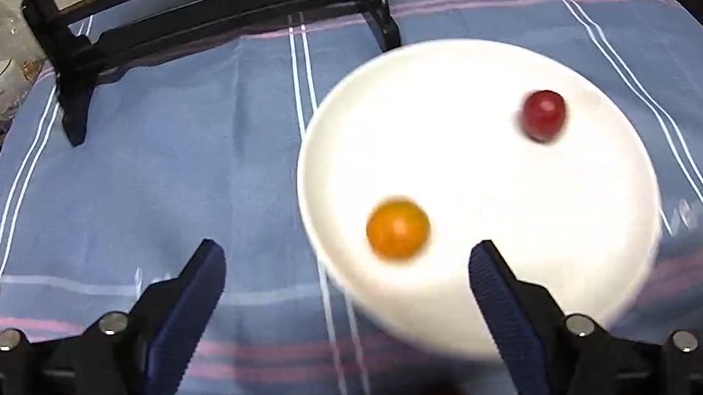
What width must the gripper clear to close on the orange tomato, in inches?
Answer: 1.4 inches
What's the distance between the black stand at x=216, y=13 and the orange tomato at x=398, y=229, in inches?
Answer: 11.3 inches
